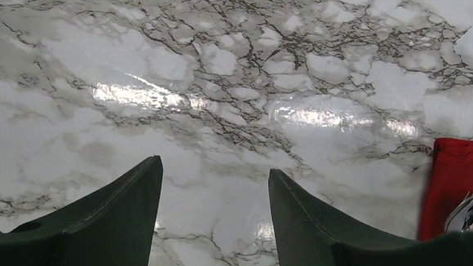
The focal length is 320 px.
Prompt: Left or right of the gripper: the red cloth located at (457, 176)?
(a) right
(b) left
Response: a

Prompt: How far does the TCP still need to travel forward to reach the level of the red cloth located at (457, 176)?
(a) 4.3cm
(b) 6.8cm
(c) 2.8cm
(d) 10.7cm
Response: b

